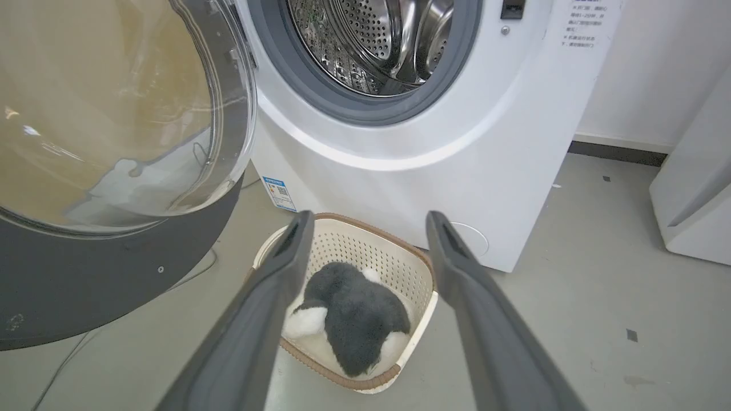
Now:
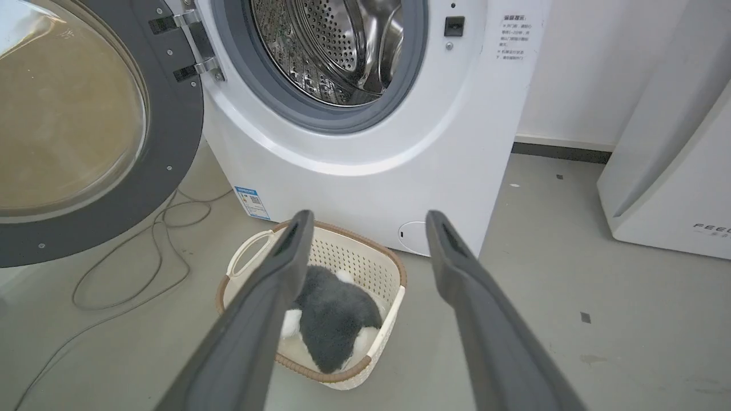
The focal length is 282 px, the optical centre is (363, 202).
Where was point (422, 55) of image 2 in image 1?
[473, 40]
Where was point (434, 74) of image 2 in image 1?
[485, 62]
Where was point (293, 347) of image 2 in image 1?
[318, 347]
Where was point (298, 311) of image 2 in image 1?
[323, 310]
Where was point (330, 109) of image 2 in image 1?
[363, 99]
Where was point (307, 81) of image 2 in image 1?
[338, 69]
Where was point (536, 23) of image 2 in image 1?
[613, 5]
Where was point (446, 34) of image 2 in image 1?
[503, 17]
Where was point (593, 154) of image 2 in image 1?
[646, 155]
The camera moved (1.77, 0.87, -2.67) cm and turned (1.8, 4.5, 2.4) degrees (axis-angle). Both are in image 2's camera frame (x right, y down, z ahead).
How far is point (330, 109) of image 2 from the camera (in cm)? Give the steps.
Match in image 1: (363, 99)
Lens distortion: small
Corrected for the turn = (363, 99) rotated by (-1.8, -4.5, -2.4) degrees = (337, 109)
Disparity in x = 337 - 330 = 7 px, too small to triangulate
Estimated depth ≈ 51.5 cm
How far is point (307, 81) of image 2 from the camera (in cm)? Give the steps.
Match in image 1: (338, 69)
Lens distortion: small
Corrected for the turn = (338, 69) rotated by (-1.8, -4.5, -2.4) degrees = (311, 80)
Disparity in x = 311 - 307 = 4 px, too small to triangulate
Estimated depth ≈ 77.6 cm
